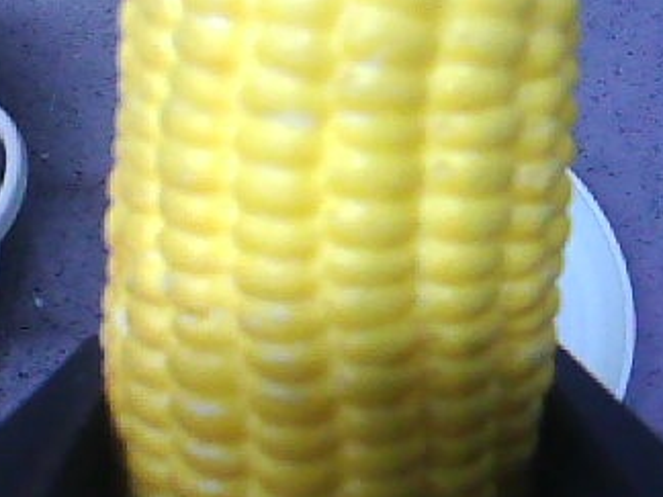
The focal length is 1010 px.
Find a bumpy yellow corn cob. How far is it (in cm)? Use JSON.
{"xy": [348, 58], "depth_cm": 8.3}
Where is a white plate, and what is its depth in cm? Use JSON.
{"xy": [598, 313], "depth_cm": 40.5}
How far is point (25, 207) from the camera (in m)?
0.444
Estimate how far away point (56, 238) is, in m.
0.437
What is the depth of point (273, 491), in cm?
8.9
